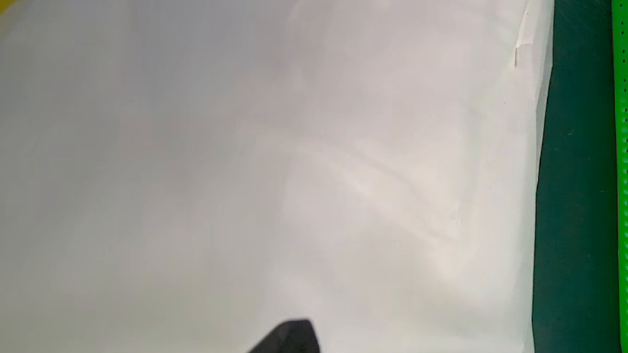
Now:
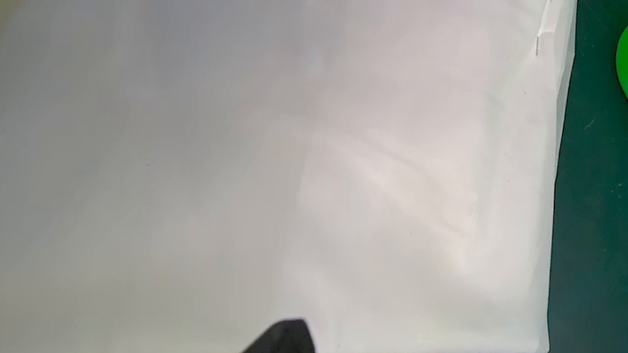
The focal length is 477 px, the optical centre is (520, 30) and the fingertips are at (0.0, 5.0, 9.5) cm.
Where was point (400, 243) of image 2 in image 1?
[384, 250]
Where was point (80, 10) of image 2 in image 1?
[69, 32]
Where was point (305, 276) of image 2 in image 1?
[291, 283]
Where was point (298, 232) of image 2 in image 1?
[283, 241]
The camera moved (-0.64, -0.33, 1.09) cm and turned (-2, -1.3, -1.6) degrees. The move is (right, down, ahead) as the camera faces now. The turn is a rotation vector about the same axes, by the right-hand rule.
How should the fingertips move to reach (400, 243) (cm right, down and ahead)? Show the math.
In image 1: (384, 250)
Lens distortion: small
With the camera's turn undone = (384, 250) rotated by (2, 1.3, 1.6) degrees = (392, 225)
Shift in y = 225 − 243 = -18 px
Pixels from centre = 225 − 30 = 195 px
Depth = (focal length × move down − pixels from centre × move ahead) / shift = (477 × (-0.33) − 195 × 1.09) / (-18) = (-157.41 − 212.55) / (-18) = -369.96 / (-18) = 20.6 cm
Right of the camera ≈ -5.2 cm
Down from the camera ≈ 8.6 cm
Offset = (right, down, depth) − fingertips = (-5.2, 8.6, 20.6) − (0.0, 5.0, 9.5) = (-5.2, 3.6, 11.1) cm
Between the fingers? no
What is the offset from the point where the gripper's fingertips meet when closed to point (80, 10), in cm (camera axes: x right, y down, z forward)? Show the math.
In image 1: (69, 32)
Lens distortion: small
With the camera's turn undone = (69, 32) rotated by (2, 1.3, 1.6) degrees = (89, 3)
Shift in x = 89 − 80 = 9 px, too small to triangulate
Depth by eye ≈ 15.3 cm
Right of the camera = (x − centre x) × depth / focal length = (80 − 520) × 15.3 / 477 = -14.1 cm
Down from the camera = (y − centre y) × depth / focal length = (10 − 30) × 15.3 / 477 = -0.6 cm
Offset = (right, down, depth) − fingertips = (-14.1, -0.6, 15.3) − (0.0, 5.0, 9.5) = (-14.1, -5.6, 5.8) cm
Between the fingers? no
